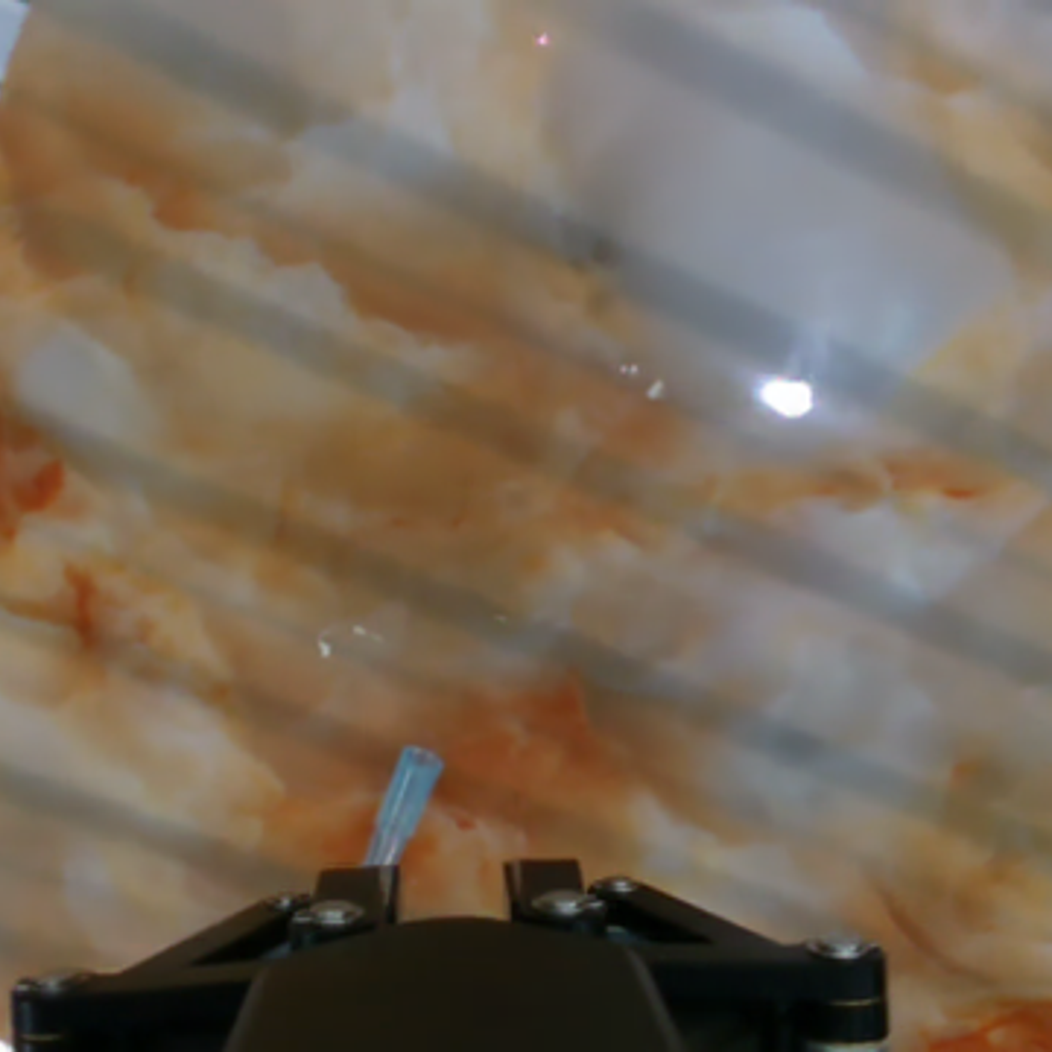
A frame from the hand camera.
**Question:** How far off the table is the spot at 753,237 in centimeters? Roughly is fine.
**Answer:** 0

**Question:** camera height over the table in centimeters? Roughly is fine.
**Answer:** 26

